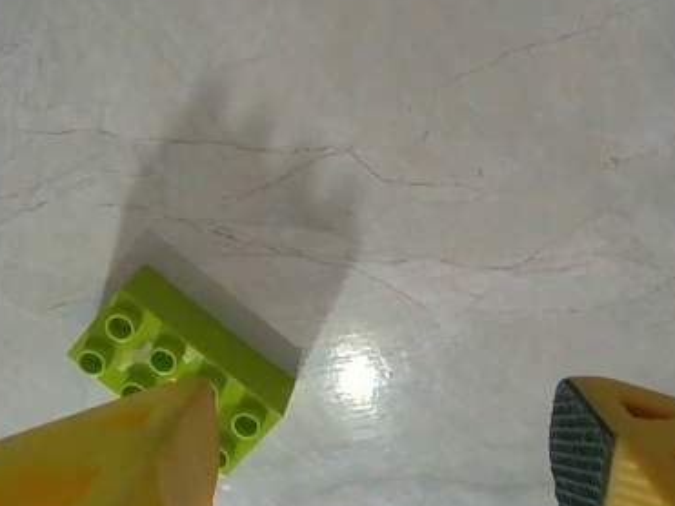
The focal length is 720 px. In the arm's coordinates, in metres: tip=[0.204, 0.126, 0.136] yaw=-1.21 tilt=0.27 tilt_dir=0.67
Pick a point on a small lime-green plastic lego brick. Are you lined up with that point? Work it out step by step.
Small lime-green plastic lego brick: pixel (150, 337)
Where the gripper would land: (418, 181)
Error right in the image ≈ -0.081 m
Error up in the image ≈ -0.045 m
Image right, in the arm's axes = (cos(yaw), sin(yaw)) = (cos(-1.21), sin(-1.21)) = (0.353, -0.936)
Image up, in the arm's axes = (-sin(yaw), cos(yaw)) = (0.936, 0.353)
Move = error right × image right + error up × image up = -0.081 × (0.353, -0.936) + (-0.045) × (0.936, 0.353) = (-0.071, 0.060) m
Target = tip + move = (0.204, 0.126) + (-0.071, 0.060) = (0.133, 0.186) m
Length of the move = √((-0.071)² + 0.060²) = 0.093 m
Lined up (within 0.02 m)? 0.093 ≥ 0.02, so no
